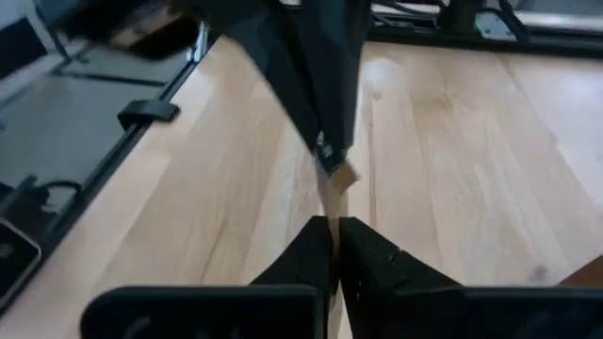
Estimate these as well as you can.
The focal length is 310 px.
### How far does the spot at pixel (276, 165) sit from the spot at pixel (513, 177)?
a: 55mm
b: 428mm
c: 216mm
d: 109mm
c

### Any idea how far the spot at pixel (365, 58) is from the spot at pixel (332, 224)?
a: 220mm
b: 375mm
b

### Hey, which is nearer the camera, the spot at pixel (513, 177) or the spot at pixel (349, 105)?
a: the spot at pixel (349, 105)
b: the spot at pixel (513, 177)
a

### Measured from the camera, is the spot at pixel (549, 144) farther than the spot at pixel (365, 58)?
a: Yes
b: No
b

